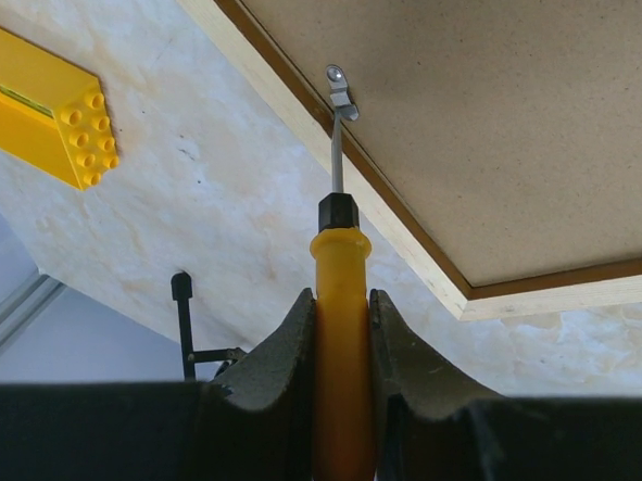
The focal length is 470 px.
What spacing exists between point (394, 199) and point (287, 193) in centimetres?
7.4

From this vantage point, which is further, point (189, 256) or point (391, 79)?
point (189, 256)

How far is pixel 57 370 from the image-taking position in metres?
0.582

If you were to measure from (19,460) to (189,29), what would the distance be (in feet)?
0.670

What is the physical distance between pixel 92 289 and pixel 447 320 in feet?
1.373

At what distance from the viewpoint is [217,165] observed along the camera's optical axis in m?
0.264

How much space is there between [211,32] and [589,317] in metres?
0.208

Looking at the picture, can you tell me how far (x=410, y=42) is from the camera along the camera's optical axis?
0.151 meters

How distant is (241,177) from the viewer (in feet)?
0.860

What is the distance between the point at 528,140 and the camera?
0.508 feet

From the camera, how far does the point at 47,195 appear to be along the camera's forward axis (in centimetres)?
40.4

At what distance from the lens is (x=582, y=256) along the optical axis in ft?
0.586

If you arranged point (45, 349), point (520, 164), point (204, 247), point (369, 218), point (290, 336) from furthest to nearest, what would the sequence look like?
point (45, 349)
point (204, 247)
point (369, 218)
point (520, 164)
point (290, 336)

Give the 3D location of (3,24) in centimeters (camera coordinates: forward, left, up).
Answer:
(26.0, 17.0, 11.6)

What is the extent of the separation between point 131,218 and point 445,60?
28.3cm

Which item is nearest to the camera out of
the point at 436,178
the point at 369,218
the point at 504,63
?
the point at 504,63

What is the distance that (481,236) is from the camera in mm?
196

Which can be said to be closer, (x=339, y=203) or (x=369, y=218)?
(x=339, y=203)

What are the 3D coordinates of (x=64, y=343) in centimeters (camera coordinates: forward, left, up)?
(59.5, 31.6, -12.8)

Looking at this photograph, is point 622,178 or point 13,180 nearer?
point 622,178

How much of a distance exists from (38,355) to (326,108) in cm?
56.1

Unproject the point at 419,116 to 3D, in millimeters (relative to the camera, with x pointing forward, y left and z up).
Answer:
(169, -36, 45)

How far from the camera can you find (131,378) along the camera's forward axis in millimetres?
592
